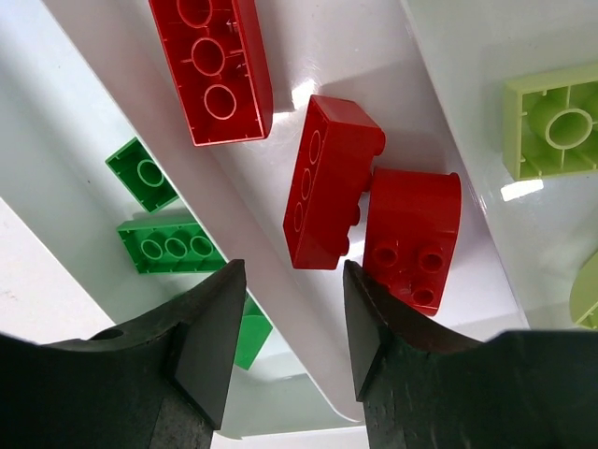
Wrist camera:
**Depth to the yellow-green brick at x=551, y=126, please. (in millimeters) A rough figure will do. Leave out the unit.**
123

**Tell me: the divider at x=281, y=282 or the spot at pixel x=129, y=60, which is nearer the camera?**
spot at pixel x=129, y=60

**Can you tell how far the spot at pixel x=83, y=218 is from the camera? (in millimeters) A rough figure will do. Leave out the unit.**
196

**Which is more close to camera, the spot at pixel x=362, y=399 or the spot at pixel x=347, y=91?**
spot at pixel x=362, y=399

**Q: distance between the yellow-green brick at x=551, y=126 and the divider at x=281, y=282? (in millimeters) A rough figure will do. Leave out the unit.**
132

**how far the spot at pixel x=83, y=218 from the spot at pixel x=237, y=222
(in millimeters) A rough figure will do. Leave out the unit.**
91

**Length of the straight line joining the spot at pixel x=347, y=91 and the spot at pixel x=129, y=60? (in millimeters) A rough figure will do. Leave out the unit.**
87

